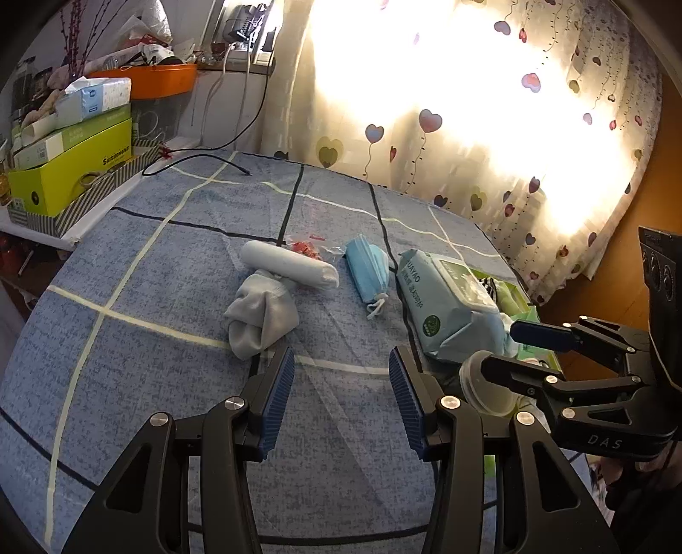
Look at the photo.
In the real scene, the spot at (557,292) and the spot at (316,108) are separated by 45.2 in, point to point.
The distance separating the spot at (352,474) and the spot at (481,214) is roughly 31.1 in.
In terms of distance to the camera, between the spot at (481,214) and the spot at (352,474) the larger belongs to the spot at (481,214).
